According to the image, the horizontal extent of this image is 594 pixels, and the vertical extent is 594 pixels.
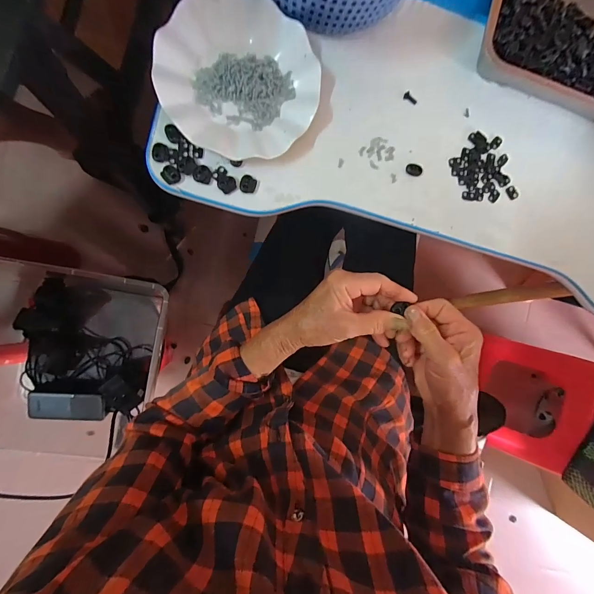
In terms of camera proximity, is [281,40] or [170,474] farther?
[281,40]

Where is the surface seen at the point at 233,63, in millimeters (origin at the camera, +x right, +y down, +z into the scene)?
(-75, -271, 371)

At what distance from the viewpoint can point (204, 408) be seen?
1.173 feet

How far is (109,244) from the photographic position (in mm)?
1060

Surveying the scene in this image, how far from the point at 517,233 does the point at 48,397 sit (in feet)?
2.705

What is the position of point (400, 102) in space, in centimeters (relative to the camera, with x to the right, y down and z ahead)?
(13.4, -25.2, 41.9)

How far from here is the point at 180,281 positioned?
1012 millimetres

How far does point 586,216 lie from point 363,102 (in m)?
0.376

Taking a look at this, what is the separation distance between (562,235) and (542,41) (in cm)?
25.9

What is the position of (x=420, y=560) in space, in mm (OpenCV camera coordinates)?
(100, 215, 253)

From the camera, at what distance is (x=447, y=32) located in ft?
1.469

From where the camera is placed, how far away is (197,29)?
14.50 inches

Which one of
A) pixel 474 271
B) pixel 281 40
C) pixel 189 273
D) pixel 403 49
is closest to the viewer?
pixel 281 40

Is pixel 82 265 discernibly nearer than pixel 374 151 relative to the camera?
No

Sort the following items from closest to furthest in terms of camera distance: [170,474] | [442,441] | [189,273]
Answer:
[170,474] < [442,441] < [189,273]

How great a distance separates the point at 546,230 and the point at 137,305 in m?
0.768

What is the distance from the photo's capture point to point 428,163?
42.5 cm

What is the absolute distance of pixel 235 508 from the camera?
0.238 meters

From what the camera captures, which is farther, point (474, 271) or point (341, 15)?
point (474, 271)

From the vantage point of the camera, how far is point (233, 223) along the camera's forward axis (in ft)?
3.522

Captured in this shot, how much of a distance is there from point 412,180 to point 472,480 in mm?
359

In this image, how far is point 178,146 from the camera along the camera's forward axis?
1.213ft

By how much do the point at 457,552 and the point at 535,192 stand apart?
1.545 feet
